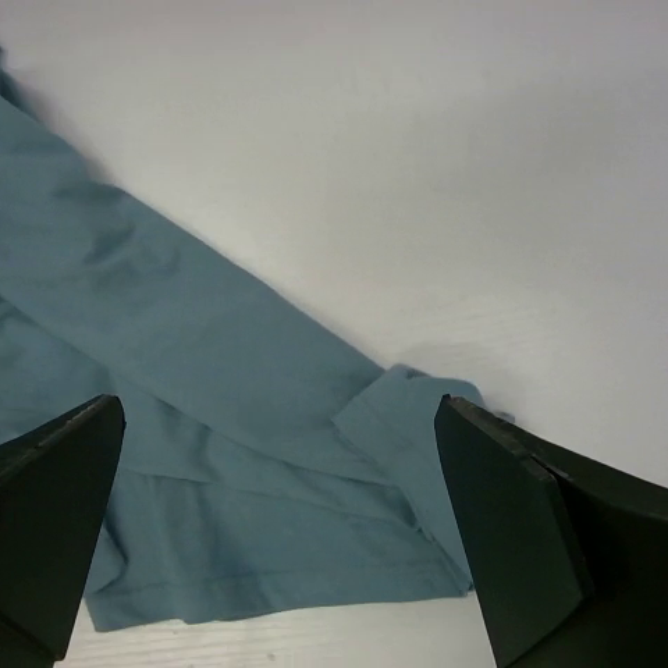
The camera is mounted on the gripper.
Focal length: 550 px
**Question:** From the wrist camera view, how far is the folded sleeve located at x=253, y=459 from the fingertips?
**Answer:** Approx. 22.9 centimeters

